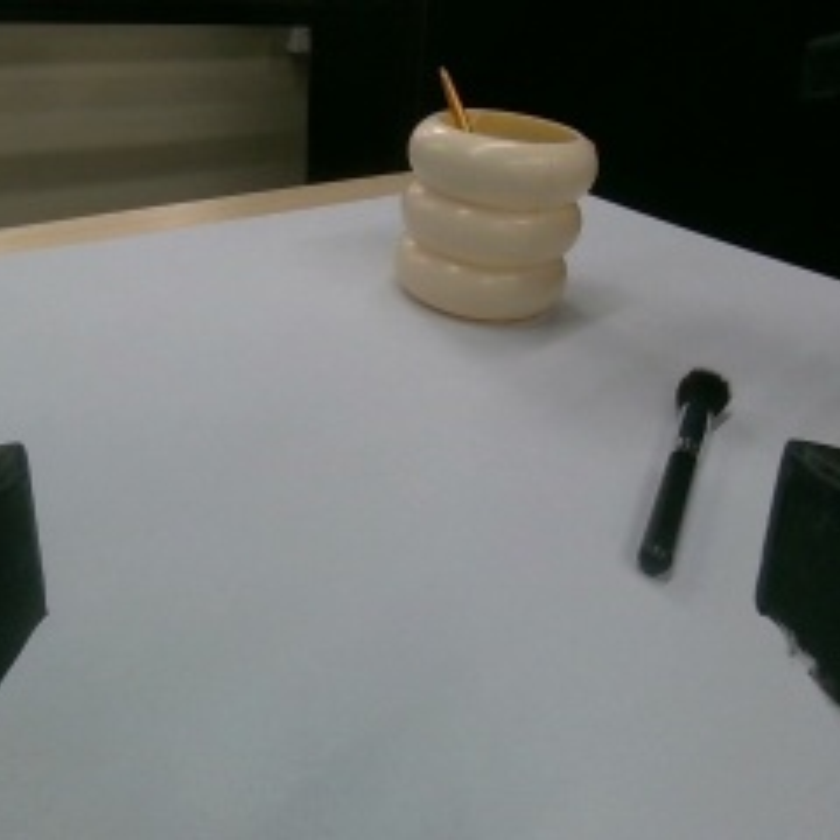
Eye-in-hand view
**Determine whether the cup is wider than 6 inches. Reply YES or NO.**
NO

